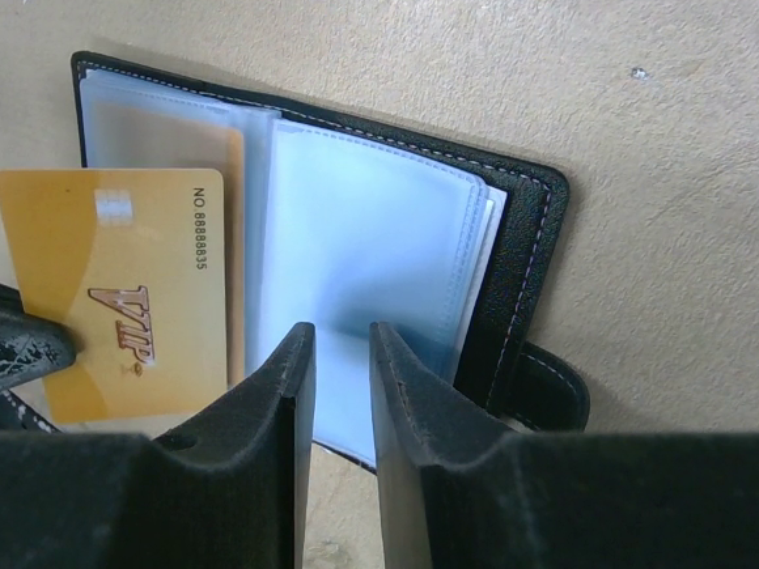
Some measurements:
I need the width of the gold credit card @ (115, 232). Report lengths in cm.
5.3
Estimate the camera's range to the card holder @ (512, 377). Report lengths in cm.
13.3
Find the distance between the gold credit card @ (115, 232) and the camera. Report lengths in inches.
5.9
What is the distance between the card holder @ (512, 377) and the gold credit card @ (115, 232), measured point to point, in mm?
107
